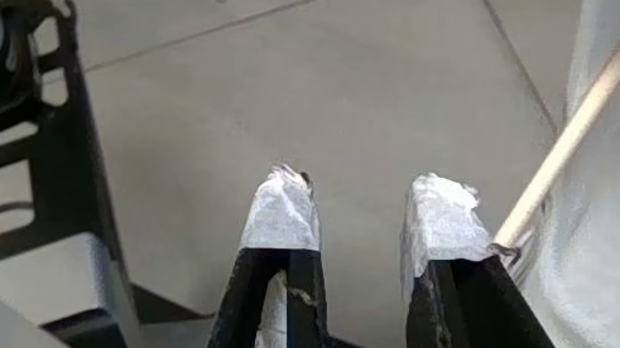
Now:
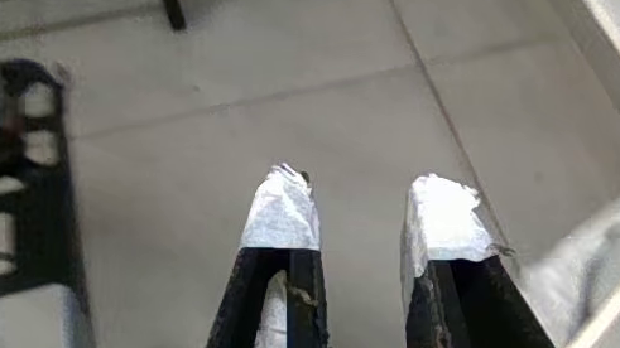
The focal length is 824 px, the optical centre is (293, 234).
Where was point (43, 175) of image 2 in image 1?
[58, 117]
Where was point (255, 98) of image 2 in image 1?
[284, 5]
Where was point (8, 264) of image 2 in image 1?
[31, 214]
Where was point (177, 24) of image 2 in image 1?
out of view
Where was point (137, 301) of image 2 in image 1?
[181, 228]
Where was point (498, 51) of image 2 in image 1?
out of view
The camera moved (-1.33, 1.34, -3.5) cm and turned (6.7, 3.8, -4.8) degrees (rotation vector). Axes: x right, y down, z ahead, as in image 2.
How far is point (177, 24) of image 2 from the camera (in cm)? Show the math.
Same point in image 1: out of view, so can't triangulate
Depth by eye: about 141.3 cm
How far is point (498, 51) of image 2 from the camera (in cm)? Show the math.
Same point in image 1: out of view, so can't triangulate
Depth by eye: about 134.0 cm
